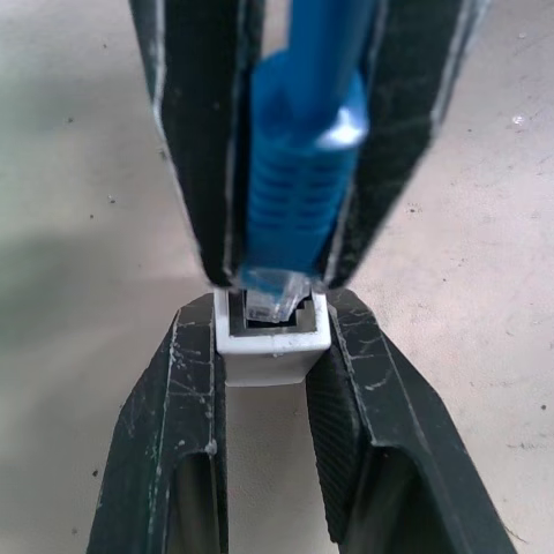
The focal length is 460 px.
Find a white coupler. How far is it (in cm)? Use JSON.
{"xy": [272, 339], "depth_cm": 7.4}
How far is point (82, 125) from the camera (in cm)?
12.4
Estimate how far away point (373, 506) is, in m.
0.06
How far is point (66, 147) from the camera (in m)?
0.12
